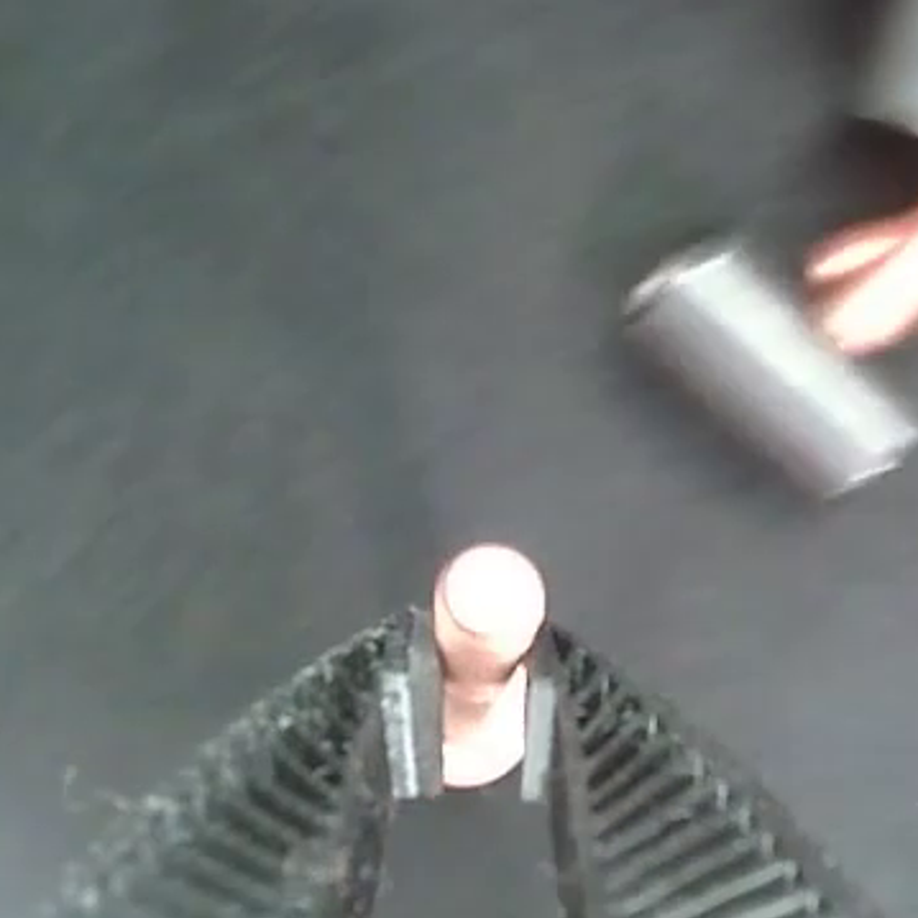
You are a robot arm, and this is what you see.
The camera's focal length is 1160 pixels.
Prompt: What size is the dark sleeve at (760,372) along its longest edge?
Response: 4.2cm

